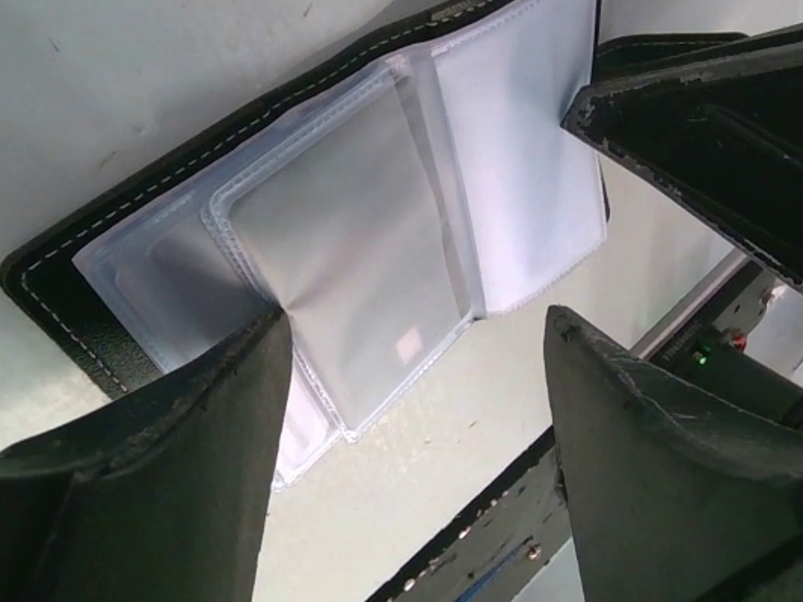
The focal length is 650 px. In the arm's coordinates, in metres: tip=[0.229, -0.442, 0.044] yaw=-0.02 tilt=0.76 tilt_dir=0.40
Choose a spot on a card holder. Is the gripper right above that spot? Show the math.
Card holder: pixel (381, 205)
Where the gripper would land: (362, 279)
Gap right in the picture ≈ 0.008 m
Gap up in the picture ≈ 0.018 m
Picture right, in the arm's axes = (cos(yaw), sin(yaw)) = (cos(-0.02), sin(-0.02)) = (1.000, -0.020)
Picture up, in the arm's axes = (-sin(yaw), cos(yaw)) = (0.020, 1.000)
Move = gap right × picture right + gap up × picture up = 0.008 × (1.000, -0.020) + 0.018 × (0.020, 1.000) = (0.008, 0.018) m
Target = tip + move = (0.229, -0.442) + (0.008, 0.018) = (0.237, -0.424) m
Length of the move = √(0.008² + 0.018²) = 0.01970 m
Lined up (within 0.02 m)? 0.01970 < 0.02, so yes
